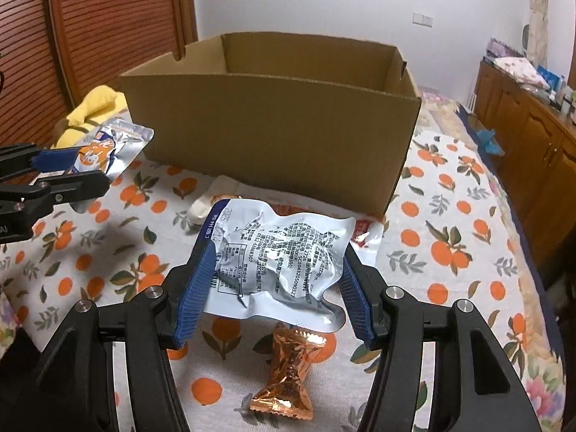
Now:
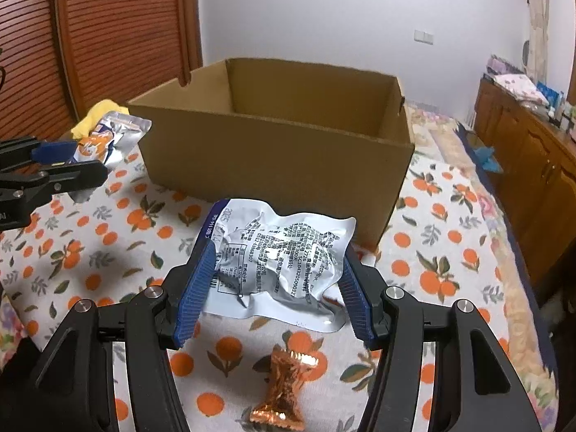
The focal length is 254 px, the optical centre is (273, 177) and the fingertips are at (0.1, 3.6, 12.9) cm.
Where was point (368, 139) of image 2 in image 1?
[372, 92]
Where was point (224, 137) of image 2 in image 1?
[219, 100]
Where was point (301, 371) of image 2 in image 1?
[307, 351]
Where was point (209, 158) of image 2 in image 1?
[204, 125]
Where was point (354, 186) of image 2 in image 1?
[358, 147]
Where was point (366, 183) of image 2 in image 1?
[371, 143]
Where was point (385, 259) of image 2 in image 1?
[393, 229]
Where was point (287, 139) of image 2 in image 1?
[285, 97]
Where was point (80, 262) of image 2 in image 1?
[72, 243]
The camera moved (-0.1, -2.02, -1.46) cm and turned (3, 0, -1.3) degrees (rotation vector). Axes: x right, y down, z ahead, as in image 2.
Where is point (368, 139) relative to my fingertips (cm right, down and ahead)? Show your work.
In image 1: (372, 92)
Lens distortion: too large to triangulate
Depth ~ 17.5 cm
Right of the camera ~ 7.0 cm
Down from the camera ~ -2.8 cm
From the fingertips = (right, down, depth) - fingertips = (7.0, -2.8, 17.5) - (0.1, 3.6, 12.9) = (6.9, -6.4, 4.6) cm
Is that point where the fingertips would close? no
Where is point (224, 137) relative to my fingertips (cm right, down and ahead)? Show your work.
In image 1: (219, 100)
Lens distortion: too large to triangulate
Depth ~ 22.7 cm
Right of the camera = (x - centre x) * depth / focal length = (224 - 273) * 22.7 / 254 = -4.4 cm
Down from the camera = (y - centre y) * depth / focal length = (137 - 177) * 22.7 / 254 = -3.6 cm
From the fingertips = (right, down, depth) - fingertips = (-4.4, -3.6, 22.7) - (0.1, 3.6, 12.9) = (-4.5, -7.2, 9.8) cm
Is that point where the fingertips would close? no
